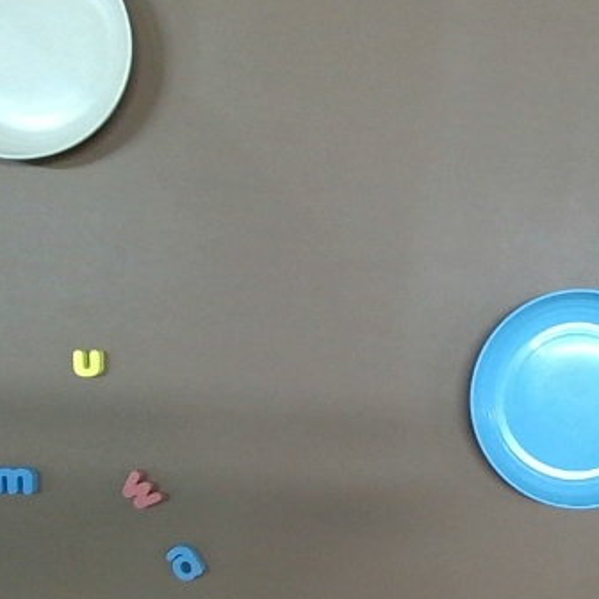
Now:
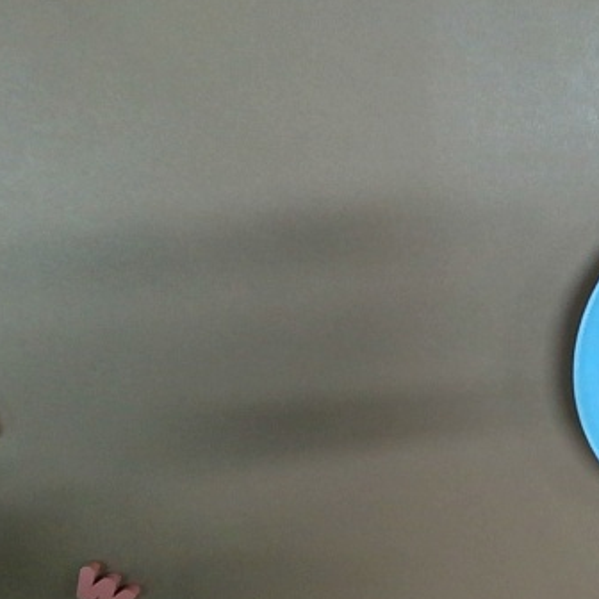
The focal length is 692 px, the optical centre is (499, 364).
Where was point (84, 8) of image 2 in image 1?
[234, 141]
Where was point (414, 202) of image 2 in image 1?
[394, 273]
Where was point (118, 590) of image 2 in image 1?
[150, 492]
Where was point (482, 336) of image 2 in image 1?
[421, 359]
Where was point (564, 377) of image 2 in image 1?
[467, 394]
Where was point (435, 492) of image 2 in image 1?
[374, 458]
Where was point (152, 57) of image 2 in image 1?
[264, 172]
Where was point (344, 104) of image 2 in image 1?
[365, 213]
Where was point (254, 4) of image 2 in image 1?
[326, 154]
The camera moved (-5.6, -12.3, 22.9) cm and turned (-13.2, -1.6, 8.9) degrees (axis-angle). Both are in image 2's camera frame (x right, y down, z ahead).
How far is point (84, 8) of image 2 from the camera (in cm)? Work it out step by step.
Match in image 1: (234, 141)
Lens distortion: too large to triangulate
Depth ≈ 33.8 cm
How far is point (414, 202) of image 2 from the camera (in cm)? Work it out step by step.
Match in image 1: (394, 273)
Lens distortion: small
With the camera's turn undone = (394, 273) rotated by (13.2, 1.6, -8.9) degrees = (382, 121)
Shift in y = 121 - 202 = -81 px
Pixels from centre = 121 - 364 = -243 px
Depth = (focal length * move down - pixels from centre * move ahead) / shift = (692 * (-12.3) - (-243) * 22.9) / (-81) = (-8511.6 - (-5564.7)) / (-81) = -2946.9 / (-81) = 36.4 cm
